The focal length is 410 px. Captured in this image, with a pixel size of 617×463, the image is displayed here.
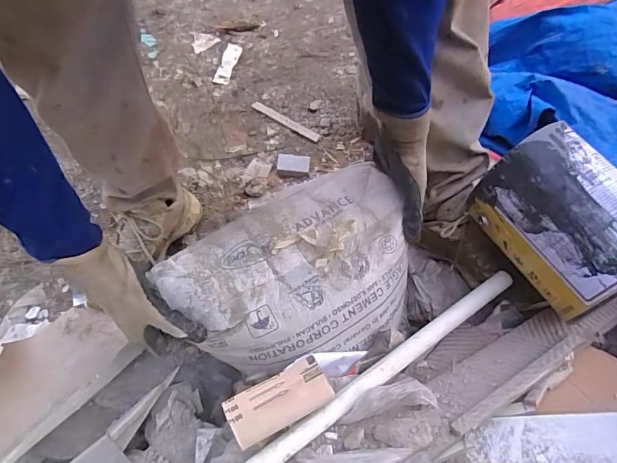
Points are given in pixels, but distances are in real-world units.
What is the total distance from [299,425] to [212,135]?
80.8cm

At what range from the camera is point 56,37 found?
0.48 meters

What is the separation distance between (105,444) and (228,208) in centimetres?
52.7

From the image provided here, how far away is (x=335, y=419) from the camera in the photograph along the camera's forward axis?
1.516 ft

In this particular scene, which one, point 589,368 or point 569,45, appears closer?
point 589,368

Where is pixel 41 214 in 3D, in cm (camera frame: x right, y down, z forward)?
(-23.3, -1.4, 37.6)

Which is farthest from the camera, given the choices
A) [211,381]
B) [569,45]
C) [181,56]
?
[181,56]

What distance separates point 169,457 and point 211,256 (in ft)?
0.92

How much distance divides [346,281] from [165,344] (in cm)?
23.5

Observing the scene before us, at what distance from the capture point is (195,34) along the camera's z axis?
1.33m

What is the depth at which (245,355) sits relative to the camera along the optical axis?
49.0 centimetres

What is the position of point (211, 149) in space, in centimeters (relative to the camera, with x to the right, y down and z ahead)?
(-23.5, -20.0, 104.7)

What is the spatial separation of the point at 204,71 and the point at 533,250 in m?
1.04

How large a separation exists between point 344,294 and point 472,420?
0.21 meters

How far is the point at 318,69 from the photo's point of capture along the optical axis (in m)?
1.24

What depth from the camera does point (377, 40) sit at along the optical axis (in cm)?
43.9

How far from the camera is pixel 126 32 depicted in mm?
526

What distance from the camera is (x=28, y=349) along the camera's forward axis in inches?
26.44

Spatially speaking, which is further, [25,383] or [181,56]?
[181,56]

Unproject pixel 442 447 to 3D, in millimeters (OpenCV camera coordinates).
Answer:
(150, 241, 438)

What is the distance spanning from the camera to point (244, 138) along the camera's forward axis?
42.15 inches

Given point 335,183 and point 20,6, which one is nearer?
point 20,6

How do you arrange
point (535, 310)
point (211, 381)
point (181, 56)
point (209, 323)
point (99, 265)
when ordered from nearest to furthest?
point (99, 265)
point (209, 323)
point (535, 310)
point (211, 381)
point (181, 56)
